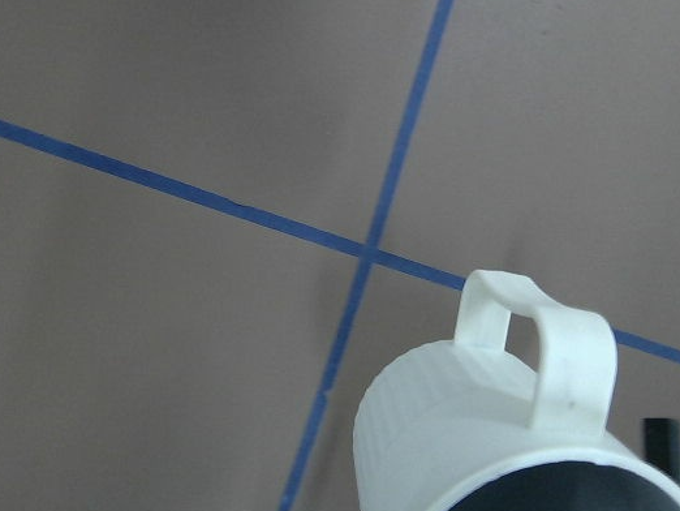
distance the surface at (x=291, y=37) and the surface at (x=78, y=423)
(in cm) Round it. About 29 cm.
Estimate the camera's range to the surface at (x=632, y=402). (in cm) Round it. About 47 cm.
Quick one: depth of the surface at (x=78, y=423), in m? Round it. About 0.40 m.
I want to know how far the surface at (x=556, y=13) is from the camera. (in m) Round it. About 0.43 m.
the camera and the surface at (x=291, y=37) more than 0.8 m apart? No.
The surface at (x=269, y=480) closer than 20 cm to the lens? No.
